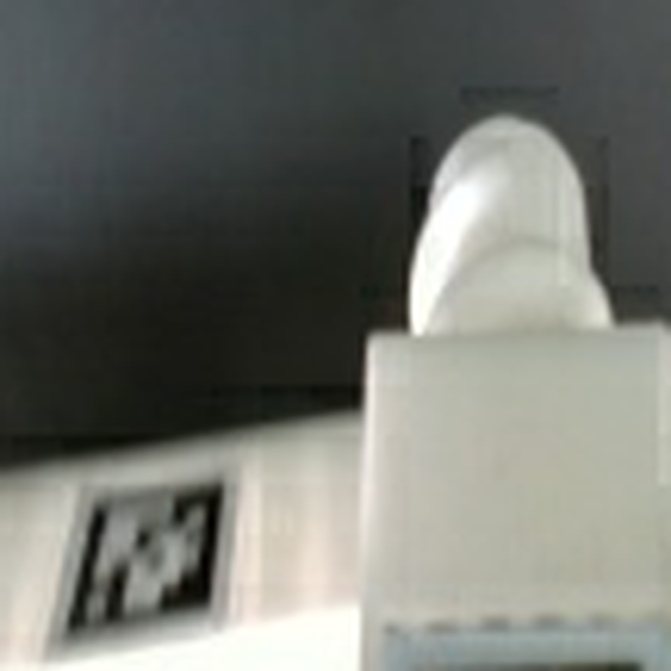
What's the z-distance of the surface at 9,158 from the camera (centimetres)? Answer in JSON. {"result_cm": 15.1}
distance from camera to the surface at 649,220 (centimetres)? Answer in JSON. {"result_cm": 15.3}
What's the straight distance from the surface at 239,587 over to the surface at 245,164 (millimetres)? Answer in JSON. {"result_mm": 35}
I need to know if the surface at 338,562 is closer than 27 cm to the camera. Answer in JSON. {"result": true}
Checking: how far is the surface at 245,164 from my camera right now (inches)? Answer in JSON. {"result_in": 5.9}
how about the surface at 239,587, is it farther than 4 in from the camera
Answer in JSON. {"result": true}
